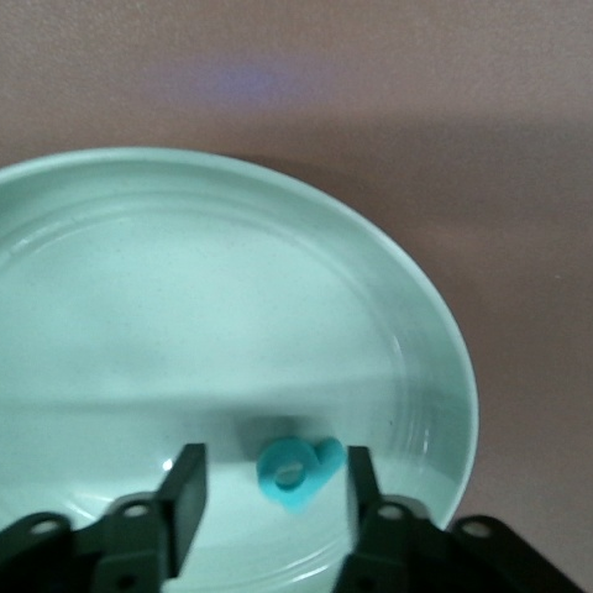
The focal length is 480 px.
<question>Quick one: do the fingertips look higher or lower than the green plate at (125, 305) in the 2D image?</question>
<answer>lower</answer>
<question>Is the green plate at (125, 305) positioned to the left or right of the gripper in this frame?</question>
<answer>left</answer>
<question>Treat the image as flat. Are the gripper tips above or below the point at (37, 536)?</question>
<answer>above</answer>
